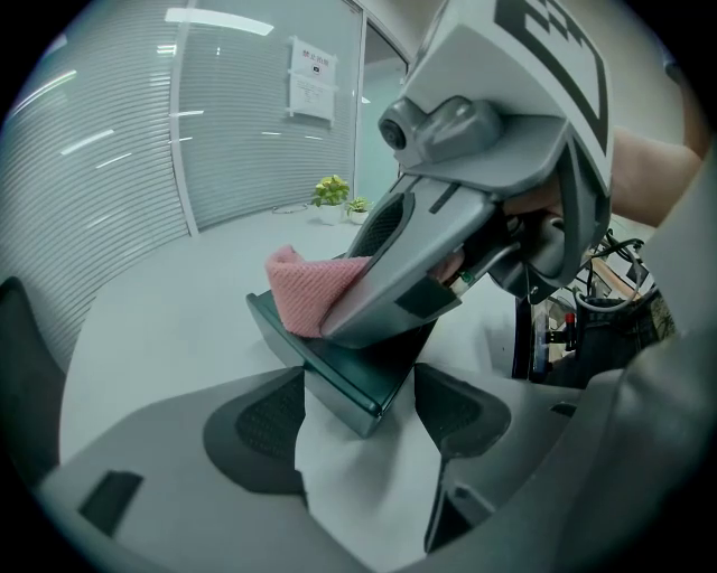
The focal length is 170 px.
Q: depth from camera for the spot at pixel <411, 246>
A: Roughly 69 mm.
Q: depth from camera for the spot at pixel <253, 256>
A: Roughly 345 mm.
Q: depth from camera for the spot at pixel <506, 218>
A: Roughly 62 mm.
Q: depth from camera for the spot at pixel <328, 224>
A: Roughly 537 mm.
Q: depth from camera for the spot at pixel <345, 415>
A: Roughly 99 mm.
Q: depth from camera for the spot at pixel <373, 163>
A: Roughly 1323 mm.
